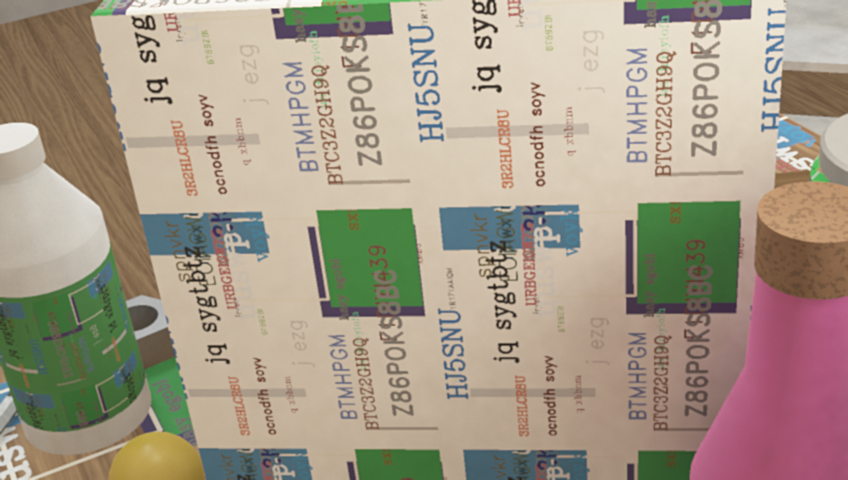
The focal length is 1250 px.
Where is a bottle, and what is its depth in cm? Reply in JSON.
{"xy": [62, 309], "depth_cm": 57.8}
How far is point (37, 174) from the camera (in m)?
0.57
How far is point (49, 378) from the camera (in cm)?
59.5
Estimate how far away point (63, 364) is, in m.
0.59
